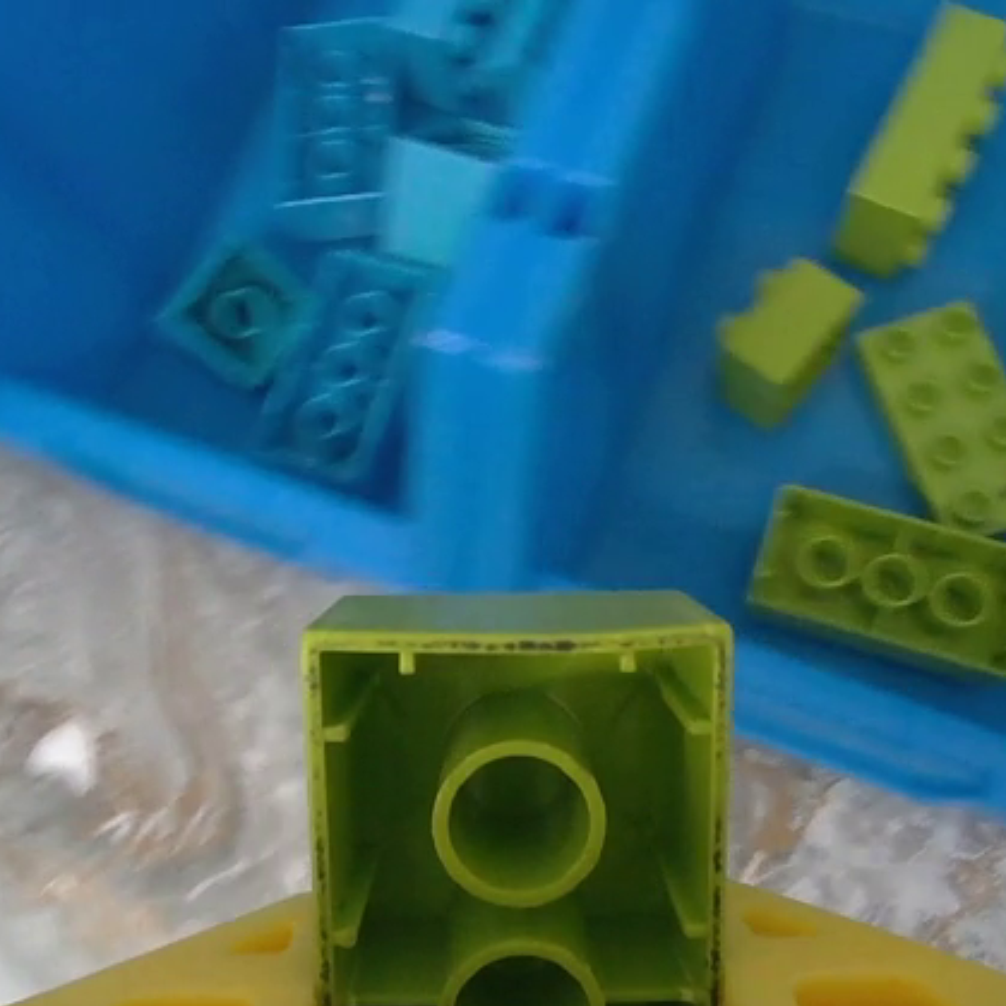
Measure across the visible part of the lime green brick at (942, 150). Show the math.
Physical size ≈ 2.6 cm
Endpoints: (885, 120), (974, 167)
Apparent size = √((974 − 885)² + (167 − 120)²) = 101 px
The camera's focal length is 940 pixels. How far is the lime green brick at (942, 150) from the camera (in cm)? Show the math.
Depth = focal length × physical size ÷ apparent size = 940 × 2.6 ÷ 101 = 24.2 cm
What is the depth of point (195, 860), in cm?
25.7
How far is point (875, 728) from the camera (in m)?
0.189
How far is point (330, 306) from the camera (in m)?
0.267
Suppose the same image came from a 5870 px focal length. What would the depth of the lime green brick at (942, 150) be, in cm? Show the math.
Depth = focal length × physical size ÷ apparent size = 5870 × 2.6 ÷ 101 = 151.1 cm
